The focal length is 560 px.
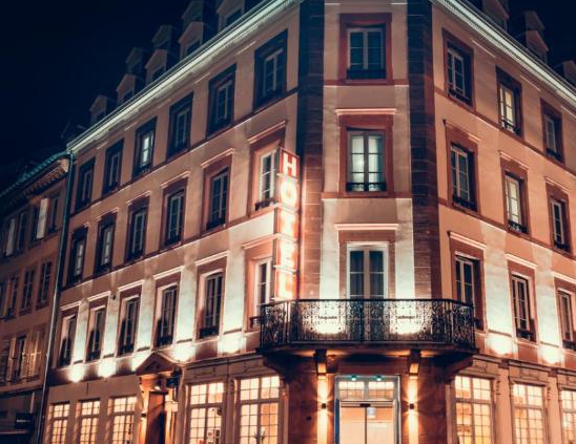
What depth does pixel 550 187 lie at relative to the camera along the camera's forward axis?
21.0 metres

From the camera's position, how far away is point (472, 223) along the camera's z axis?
17.6 metres

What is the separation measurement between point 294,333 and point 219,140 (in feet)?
30.4

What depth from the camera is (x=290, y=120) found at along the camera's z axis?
18.6 m

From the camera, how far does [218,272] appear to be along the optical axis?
19.5 metres

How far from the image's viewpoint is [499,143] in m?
19.7

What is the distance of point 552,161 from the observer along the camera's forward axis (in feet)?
70.5

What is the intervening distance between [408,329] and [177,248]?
10269 millimetres

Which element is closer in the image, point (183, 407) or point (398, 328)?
point (398, 328)

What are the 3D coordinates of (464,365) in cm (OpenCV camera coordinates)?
(488, 399, 1469)

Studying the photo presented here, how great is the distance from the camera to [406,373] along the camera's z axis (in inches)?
580

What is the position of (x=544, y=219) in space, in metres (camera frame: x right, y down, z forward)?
(9.77, -0.12, 20.20)

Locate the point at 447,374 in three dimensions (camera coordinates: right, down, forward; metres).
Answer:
(4.42, 4.22, 14.73)

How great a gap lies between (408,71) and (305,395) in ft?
34.6

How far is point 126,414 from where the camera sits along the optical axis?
2150 centimetres

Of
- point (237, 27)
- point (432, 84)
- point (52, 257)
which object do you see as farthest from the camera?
point (52, 257)

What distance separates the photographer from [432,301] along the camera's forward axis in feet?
49.0

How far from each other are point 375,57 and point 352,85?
1.45 metres

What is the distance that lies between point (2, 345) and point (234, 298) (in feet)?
63.4

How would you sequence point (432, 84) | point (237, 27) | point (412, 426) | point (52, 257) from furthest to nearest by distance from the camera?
point (52, 257)
point (237, 27)
point (432, 84)
point (412, 426)

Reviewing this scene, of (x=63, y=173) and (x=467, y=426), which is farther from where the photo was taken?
(x=63, y=173)

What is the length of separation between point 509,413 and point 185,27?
20164mm

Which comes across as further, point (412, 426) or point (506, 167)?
point (506, 167)
